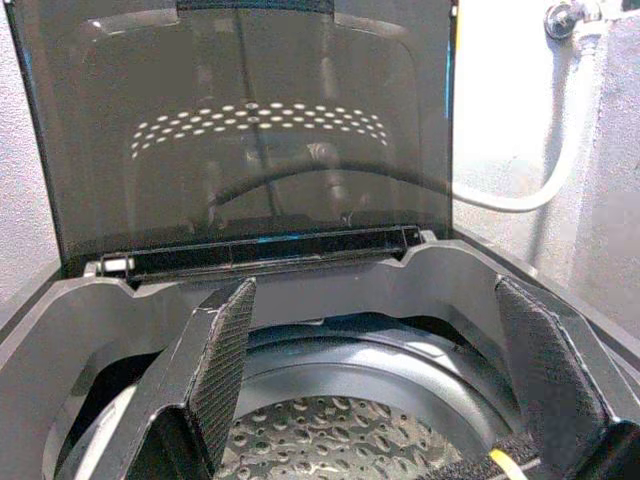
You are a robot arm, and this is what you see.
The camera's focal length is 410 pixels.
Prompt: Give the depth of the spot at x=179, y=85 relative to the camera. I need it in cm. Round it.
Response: 39 cm

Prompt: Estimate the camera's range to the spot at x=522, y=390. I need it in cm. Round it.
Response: 9 cm

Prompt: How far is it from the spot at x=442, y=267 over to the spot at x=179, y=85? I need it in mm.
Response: 330 mm

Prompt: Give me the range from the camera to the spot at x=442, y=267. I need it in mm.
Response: 452 mm

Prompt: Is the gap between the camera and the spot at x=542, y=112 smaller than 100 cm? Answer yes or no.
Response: yes

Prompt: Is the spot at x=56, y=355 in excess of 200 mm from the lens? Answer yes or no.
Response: yes

